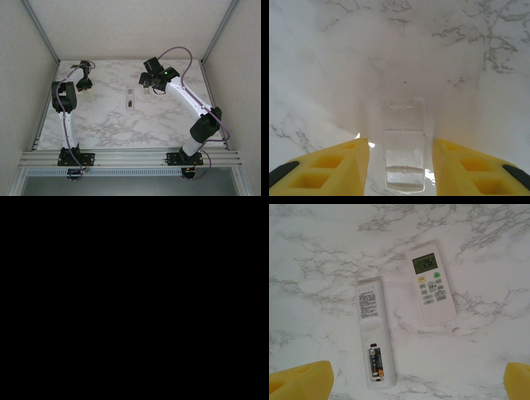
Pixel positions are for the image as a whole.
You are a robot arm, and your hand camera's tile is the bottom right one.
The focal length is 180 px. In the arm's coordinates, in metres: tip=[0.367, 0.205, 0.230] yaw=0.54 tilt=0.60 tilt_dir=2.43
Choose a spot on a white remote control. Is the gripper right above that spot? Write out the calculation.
White remote control: pixel (374, 331)
Going straight down, the gripper lands at: (447, 339)
Error right in the picture ~ -0.118 m
Error up in the picture ~ 0.013 m
Picture right, in the arm's axes = (cos(yaw), sin(yaw)) = (cos(0.54), sin(0.54)) = (0.858, 0.514)
Picture up, in the arm's axes = (-sin(yaw), cos(yaw)) = (-0.514, 0.858)
Move = error right * picture right + error up * picture up = -0.118 * (0.858, 0.514) + 0.013 * (-0.514, 0.858) = (-0.108, -0.049) m
Target = tip + move = (0.367, 0.205) + (-0.108, -0.049) = (0.259, 0.156) m
Length of the move = sqrt((-0.108)**2 + (-0.049)**2) = 0.119 m
Lined up (within 0.02 m)? 0.119 >= 0.02, so no
